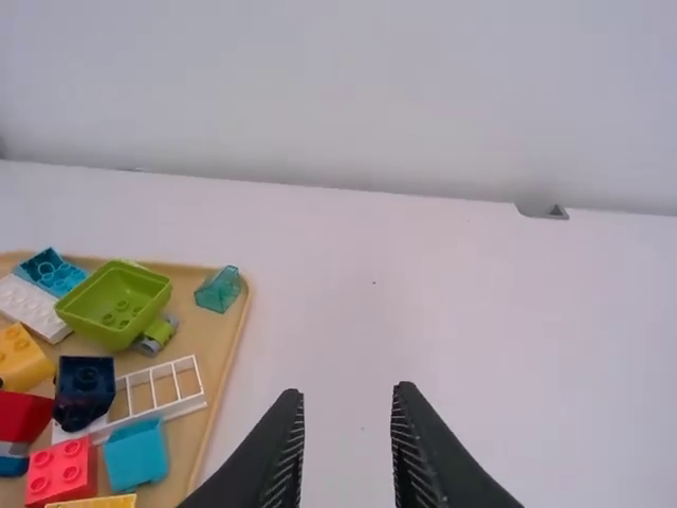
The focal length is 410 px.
- Check whether the blue brick lies right of the TCP.
= No
- Does the TCP fall short of the blue brick after 4.4 inches along its heading?
= Yes
